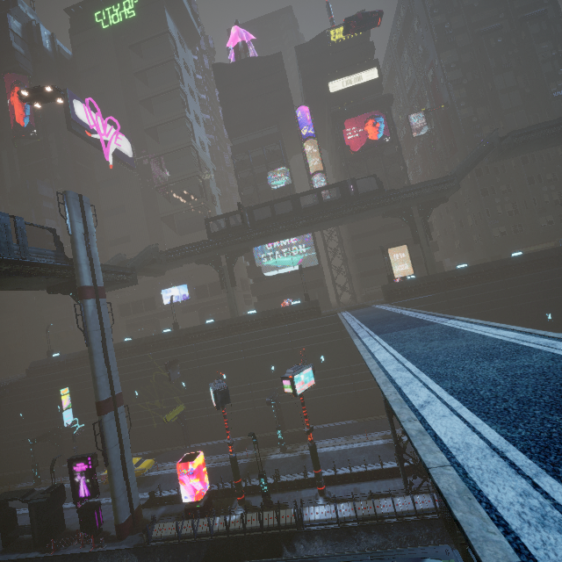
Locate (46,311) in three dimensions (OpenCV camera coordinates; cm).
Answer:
(-4648, 602, 5581)

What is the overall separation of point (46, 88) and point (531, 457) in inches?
1824

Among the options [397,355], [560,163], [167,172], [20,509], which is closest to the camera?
[397,355]

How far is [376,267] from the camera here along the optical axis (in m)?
42.5

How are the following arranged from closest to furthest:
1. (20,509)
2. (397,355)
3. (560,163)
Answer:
(397,355), (20,509), (560,163)

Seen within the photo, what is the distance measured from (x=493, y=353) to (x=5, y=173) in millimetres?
86550

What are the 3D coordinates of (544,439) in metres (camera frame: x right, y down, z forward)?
(3.30, 1.98, 3.52)

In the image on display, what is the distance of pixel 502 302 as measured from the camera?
29.9 metres

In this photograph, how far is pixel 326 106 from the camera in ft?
154

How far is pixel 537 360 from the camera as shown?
19.8ft

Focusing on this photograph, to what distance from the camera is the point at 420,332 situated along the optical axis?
38.0ft

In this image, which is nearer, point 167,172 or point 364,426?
point 364,426

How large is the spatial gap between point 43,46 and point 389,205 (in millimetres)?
79734

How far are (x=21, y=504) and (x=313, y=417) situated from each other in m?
31.8

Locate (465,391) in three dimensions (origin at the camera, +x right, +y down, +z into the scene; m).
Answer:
(3.50, 2.09, 5.32)

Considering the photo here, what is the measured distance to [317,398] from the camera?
1278 inches

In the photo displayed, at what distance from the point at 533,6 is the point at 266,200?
48.1m

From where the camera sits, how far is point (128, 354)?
122 ft

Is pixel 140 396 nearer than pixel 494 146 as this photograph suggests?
No

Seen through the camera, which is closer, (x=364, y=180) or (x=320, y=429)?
(x=320, y=429)

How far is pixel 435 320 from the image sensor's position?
13.4 metres

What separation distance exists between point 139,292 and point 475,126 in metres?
61.2

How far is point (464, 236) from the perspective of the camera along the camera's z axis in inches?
1736
